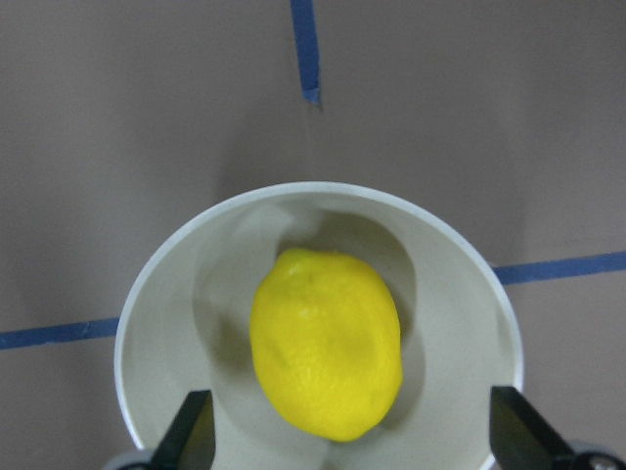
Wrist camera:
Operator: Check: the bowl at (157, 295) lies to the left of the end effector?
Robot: Yes.
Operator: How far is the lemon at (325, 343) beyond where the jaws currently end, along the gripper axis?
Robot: Approximately 2.5 centimetres.
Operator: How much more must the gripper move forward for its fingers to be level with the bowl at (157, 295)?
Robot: Approximately 1.9 centimetres.
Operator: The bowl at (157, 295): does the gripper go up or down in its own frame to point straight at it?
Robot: Up.
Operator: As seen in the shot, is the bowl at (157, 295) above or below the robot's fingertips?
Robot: Above.
